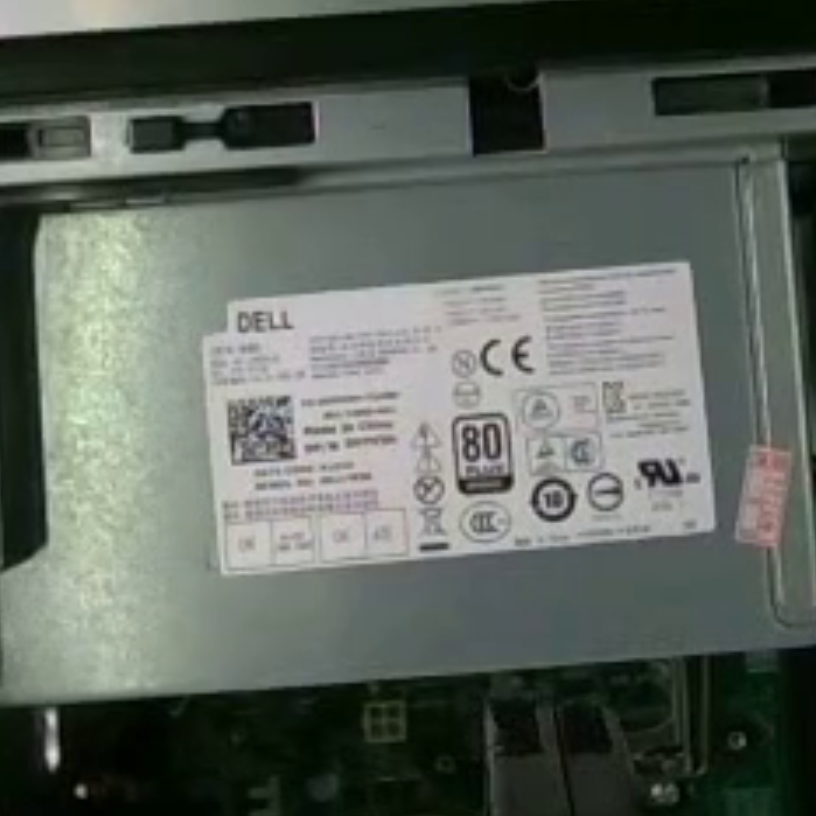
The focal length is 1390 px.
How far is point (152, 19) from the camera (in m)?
0.379
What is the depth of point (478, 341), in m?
0.217
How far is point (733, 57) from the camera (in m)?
0.210
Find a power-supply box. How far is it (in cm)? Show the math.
Location: (397, 460)
Opposite edges: (46, 454), (797, 398)
Apparent size = √((797 − 46)² + (454 − 398)²) = 753 px
Physical size ≈ 11.7 cm
Depth = focal length × physical size ÷ apparent size = 1390 × 11.7 ÷ 753 = 21.6 cm
